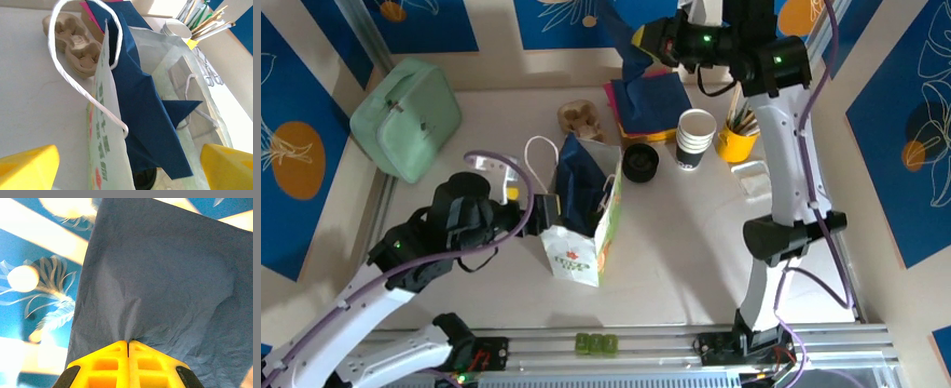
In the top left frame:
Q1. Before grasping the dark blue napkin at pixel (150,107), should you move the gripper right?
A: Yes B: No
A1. A

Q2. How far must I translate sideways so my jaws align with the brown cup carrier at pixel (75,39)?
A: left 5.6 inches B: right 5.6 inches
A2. A

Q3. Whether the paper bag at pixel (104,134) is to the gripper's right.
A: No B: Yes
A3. A

